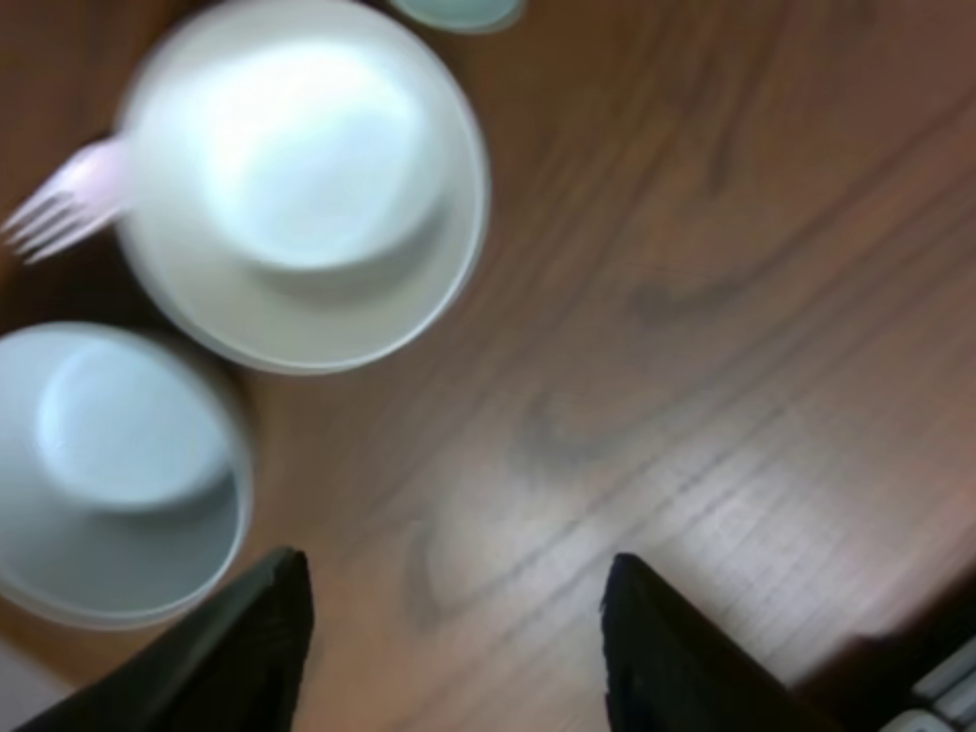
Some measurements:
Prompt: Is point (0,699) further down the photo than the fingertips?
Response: Yes.

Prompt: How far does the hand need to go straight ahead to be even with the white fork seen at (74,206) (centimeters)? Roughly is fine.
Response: Roughly 19 centimeters.

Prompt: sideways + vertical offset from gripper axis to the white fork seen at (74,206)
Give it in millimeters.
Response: Move 150 millimeters to the left and 20 millimeters up.

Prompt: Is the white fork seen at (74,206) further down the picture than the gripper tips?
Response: No.

